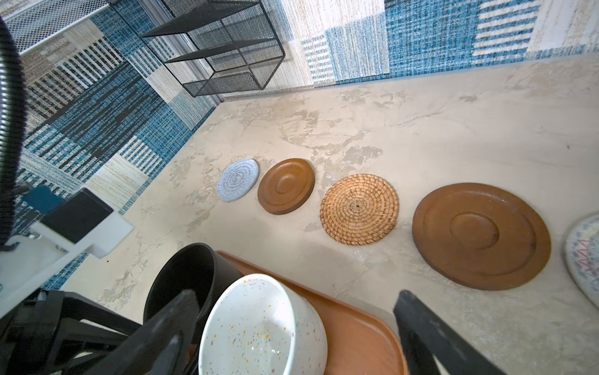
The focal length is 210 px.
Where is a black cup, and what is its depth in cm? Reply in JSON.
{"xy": [196, 270], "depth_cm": 25.9}
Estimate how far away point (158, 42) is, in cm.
66.3
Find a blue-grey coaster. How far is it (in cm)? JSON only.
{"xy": [238, 178], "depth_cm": 45.0}
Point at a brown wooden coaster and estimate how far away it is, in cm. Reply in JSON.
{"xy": [481, 236], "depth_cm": 21.5}
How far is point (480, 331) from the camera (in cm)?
18.3
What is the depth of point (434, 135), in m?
0.31
